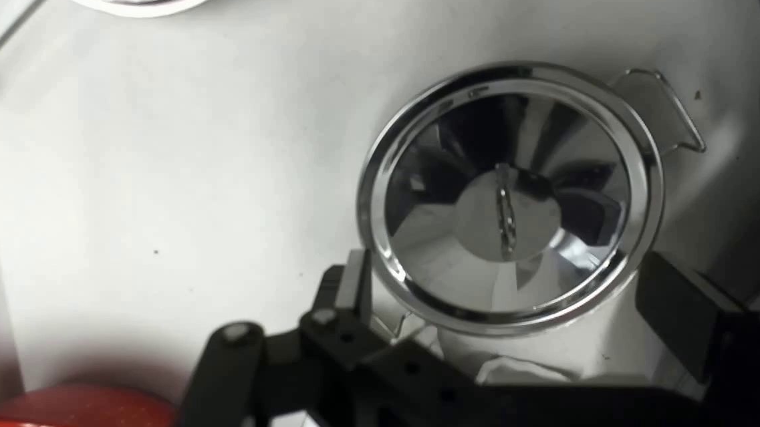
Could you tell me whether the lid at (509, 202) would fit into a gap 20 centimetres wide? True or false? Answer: true
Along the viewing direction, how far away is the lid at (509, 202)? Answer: 16.8 centimetres
